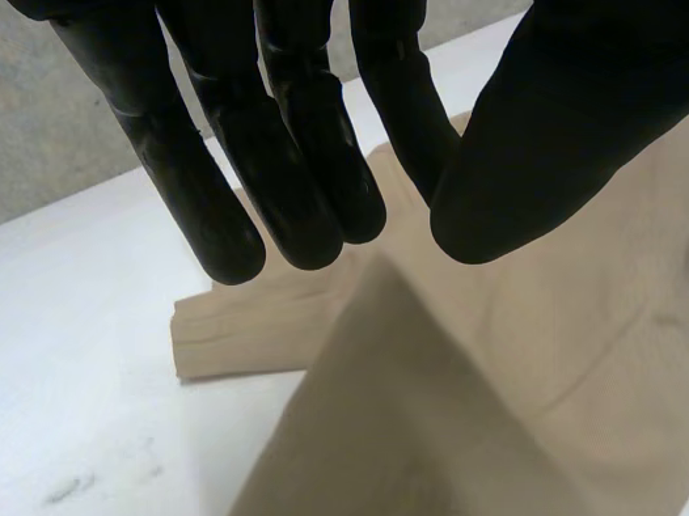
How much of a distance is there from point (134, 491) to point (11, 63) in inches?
24.66

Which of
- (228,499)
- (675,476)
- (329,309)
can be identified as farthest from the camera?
(329,309)

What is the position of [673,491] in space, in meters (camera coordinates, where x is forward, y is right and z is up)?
(0.186, 0.125, -0.089)

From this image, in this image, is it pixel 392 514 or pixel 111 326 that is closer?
pixel 392 514

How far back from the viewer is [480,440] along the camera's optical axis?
0.22 meters

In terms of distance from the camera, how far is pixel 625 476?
0.634 feet

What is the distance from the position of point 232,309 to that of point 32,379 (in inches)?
6.10

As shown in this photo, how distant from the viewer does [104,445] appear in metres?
0.29

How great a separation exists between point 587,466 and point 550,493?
1.9cm

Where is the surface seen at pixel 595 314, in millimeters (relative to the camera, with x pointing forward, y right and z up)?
(255, 128, -29)

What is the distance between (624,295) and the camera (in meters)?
0.26

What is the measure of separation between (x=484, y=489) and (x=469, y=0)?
889 millimetres

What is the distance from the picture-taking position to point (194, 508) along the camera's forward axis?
0.24 meters

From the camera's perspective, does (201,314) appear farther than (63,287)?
No

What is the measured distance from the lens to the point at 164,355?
0.35 m

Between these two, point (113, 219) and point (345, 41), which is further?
point (345, 41)

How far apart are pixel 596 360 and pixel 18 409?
14.07 inches

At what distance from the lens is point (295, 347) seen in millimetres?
316

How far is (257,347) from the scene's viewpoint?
32.6 cm

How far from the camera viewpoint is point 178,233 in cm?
51.5

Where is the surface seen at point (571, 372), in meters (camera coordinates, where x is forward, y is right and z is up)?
(0.235, 0.107, -0.054)

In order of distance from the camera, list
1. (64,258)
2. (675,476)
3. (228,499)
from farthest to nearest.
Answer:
(64,258) > (228,499) > (675,476)

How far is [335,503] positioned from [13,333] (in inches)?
14.02
